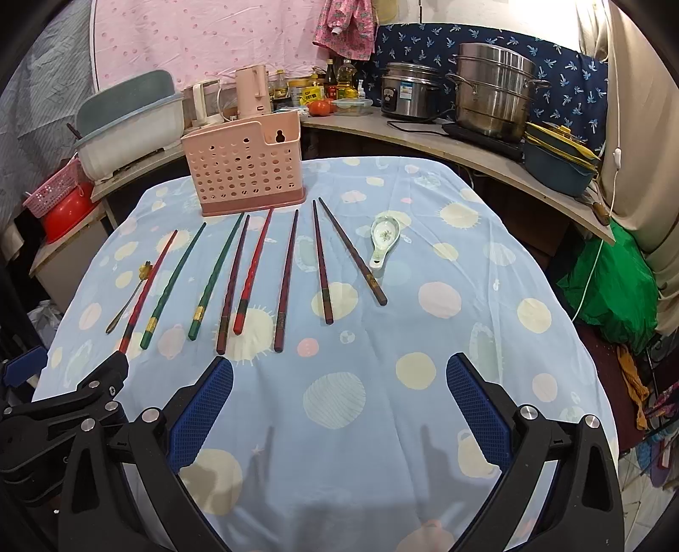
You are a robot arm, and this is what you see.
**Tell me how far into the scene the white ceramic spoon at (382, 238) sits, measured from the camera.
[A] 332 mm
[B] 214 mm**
[A] 332 mm

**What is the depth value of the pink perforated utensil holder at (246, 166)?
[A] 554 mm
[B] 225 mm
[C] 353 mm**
[C] 353 mm

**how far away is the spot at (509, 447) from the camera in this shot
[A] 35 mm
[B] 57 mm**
[B] 57 mm

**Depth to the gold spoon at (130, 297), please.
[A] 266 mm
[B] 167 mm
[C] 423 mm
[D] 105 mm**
[A] 266 mm

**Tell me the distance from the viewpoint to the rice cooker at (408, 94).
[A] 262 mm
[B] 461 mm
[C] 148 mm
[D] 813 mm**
[D] 813 mm

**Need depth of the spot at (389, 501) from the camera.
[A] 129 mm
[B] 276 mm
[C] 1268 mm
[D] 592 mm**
[A] 129 mm

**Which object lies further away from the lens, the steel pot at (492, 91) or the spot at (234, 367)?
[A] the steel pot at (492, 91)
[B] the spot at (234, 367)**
[A] the steel pot at (492, 91)

